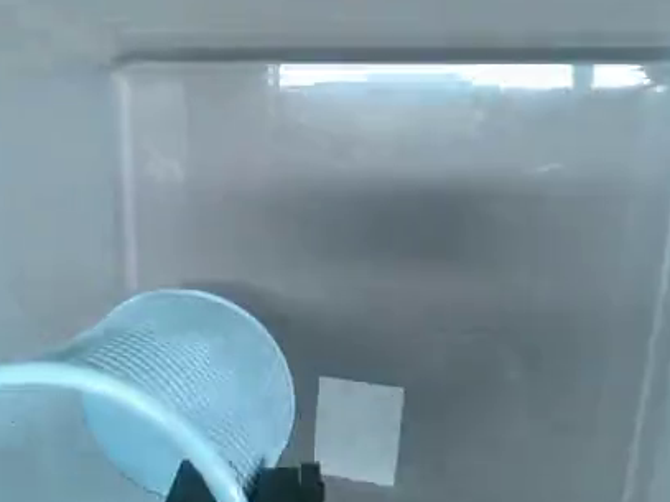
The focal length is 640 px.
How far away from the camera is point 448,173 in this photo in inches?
9.64

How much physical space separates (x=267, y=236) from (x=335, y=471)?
106mm

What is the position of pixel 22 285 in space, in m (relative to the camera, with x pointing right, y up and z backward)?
(-0.108, -0.012, -0.213)

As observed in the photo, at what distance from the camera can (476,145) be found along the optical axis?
24.2 centimetres

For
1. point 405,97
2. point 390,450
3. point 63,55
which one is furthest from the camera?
point 390,450

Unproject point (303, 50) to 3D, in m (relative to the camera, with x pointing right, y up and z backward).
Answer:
(-0.012, 0.075, -0.245)

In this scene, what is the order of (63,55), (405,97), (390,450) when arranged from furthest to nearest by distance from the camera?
(390,450)
(405,97)
(63,55)

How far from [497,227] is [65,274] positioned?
0.540 feet

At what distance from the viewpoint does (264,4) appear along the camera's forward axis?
24.5 centimetres

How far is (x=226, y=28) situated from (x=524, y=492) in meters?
0.221

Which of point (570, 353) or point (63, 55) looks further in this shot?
point (570, 353)

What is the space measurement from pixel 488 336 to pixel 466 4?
12.3 centimetres

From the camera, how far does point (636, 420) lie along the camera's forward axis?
25.0 cm

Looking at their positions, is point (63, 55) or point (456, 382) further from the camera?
point (456, 382)

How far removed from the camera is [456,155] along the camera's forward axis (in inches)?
9.58

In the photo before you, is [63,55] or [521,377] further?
[521,377]

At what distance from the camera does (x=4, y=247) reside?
0.203 meters

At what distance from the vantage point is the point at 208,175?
10.17 inches

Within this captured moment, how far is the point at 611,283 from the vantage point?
0.243 meters

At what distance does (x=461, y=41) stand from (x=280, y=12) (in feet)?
0.222

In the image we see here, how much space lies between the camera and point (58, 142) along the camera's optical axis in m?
0.226

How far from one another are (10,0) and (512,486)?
24.9cm

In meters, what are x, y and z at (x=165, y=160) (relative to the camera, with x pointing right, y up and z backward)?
(-0.070, 0.037, -0.260)
